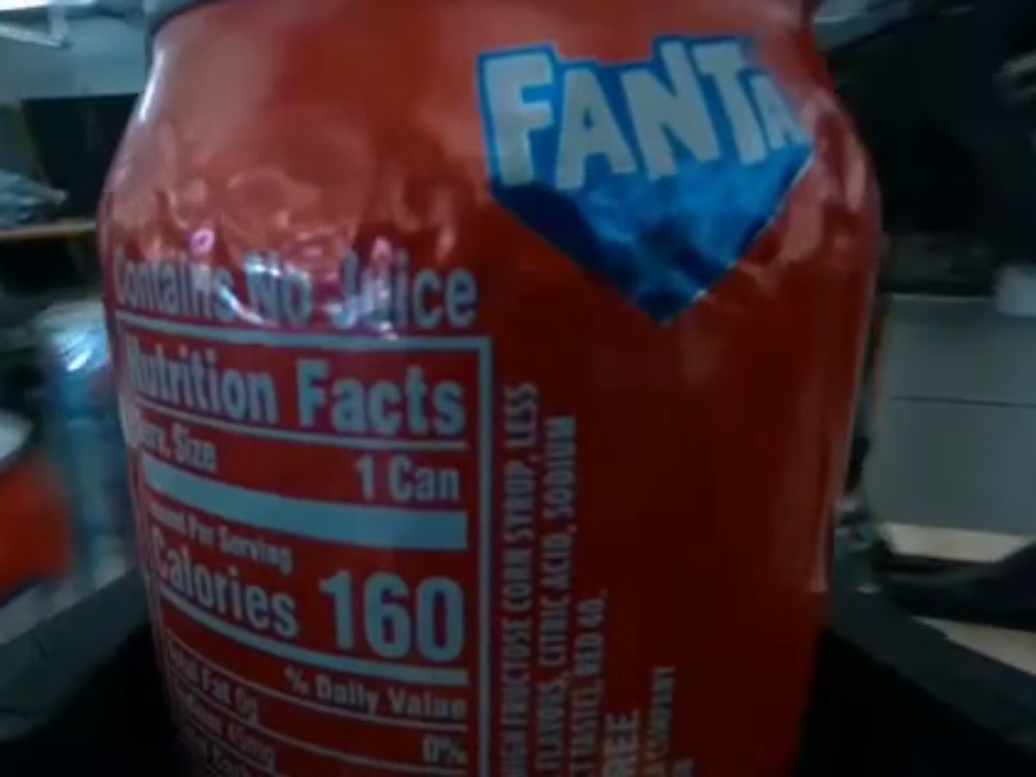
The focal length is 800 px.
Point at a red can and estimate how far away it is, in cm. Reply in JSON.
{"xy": [490, 215], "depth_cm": 4.9}
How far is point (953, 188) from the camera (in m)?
0.215
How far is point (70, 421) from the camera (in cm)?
21.4
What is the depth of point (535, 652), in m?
0.058
